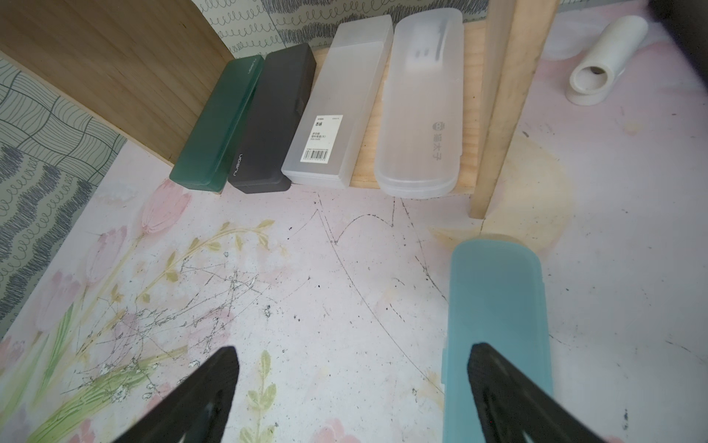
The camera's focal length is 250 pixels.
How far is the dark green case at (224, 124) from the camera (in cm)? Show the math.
Physical size ≈ 19.8 cm
Endpoints: (192, 189), (259, 55)
Size in pixels = √((259 − 192)² + (189 − 55)²) = 150 px
Depth = focal length × physical size ÷ size in pixels = 250 × 19.8 ÷ 150 = 33.0 cm
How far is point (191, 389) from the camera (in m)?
0.075
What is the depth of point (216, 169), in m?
0.299
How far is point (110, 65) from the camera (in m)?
0.266
